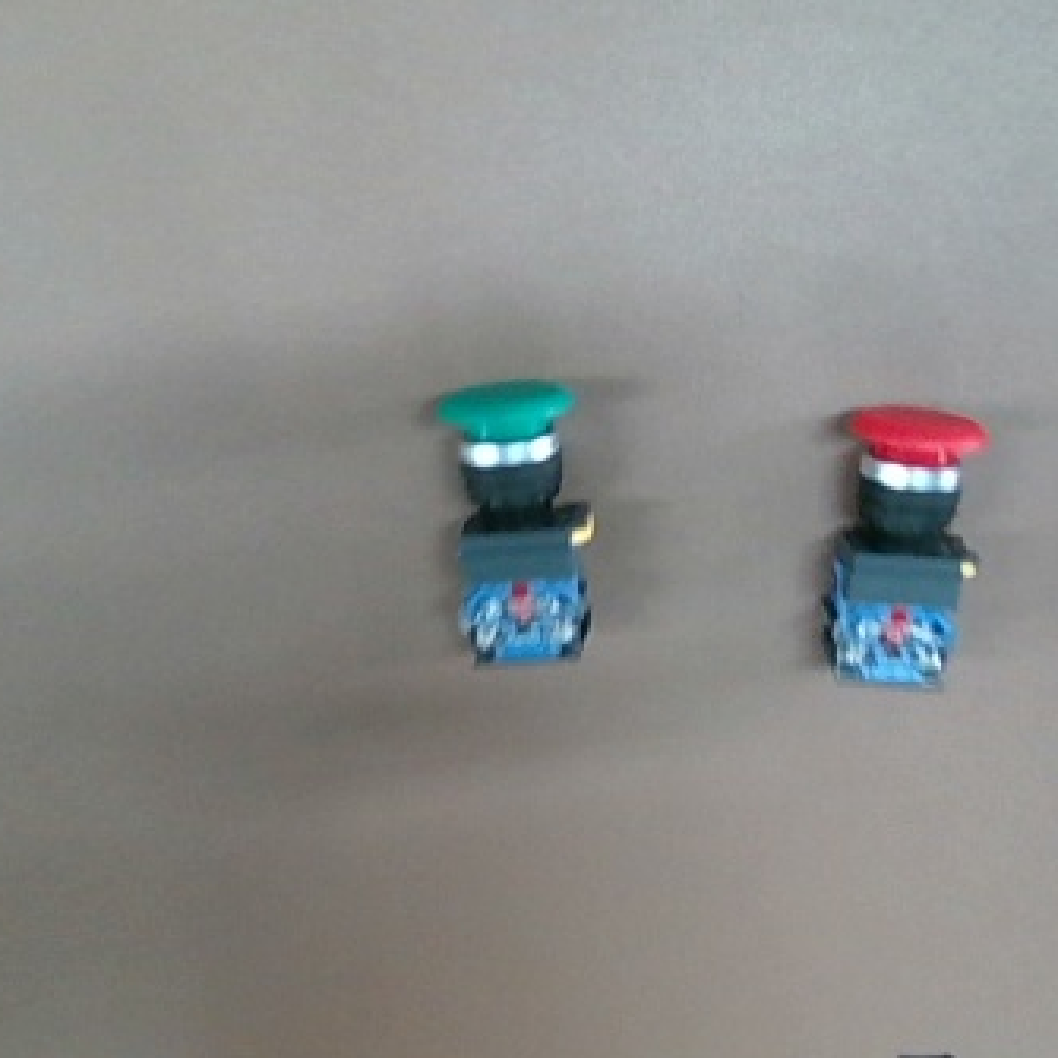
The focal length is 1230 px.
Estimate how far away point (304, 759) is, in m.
0.40
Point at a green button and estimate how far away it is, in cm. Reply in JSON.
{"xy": [522, 408], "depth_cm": 33.3}
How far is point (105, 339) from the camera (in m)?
0.35
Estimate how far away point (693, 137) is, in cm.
33.6
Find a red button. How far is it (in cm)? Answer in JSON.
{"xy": [901, 434], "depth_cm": 33.4}
